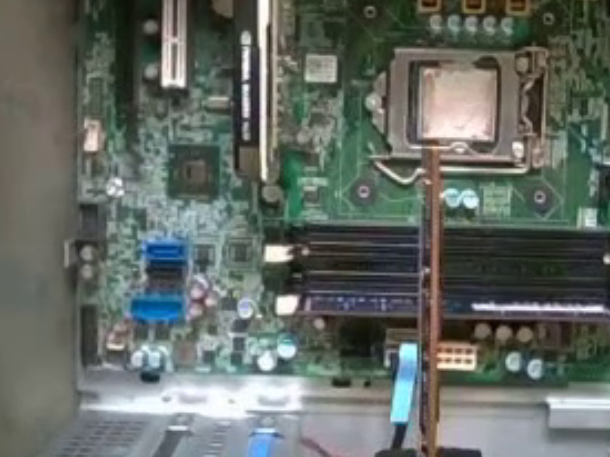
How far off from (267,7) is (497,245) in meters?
0.143

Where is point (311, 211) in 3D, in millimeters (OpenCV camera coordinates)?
(3, -7, 375)

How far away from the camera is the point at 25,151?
321 millimetres

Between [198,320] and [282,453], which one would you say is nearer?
[282,453]

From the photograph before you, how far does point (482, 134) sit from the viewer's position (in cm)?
36.3

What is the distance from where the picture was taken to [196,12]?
0.364 metres

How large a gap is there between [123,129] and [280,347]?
11.3cm

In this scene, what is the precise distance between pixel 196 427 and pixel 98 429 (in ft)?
0.131

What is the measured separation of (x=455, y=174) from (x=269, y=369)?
0.116 m

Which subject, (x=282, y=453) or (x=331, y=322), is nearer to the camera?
(x=282, y=453)

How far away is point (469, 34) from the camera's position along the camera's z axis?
1.191 ft

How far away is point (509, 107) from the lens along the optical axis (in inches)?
14.22

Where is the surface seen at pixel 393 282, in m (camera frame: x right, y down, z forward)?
(0.038, 0.023, 0.368)

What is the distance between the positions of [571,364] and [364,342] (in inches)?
3.61

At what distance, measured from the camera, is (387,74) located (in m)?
0.364

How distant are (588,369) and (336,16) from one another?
18.7 cm

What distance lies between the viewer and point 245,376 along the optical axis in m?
0.392

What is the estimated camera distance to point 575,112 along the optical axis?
1.200 feet

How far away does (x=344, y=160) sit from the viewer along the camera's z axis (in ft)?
1.220

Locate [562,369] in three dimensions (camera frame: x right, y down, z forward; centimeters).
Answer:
(11.3, 6.1, 37.8)
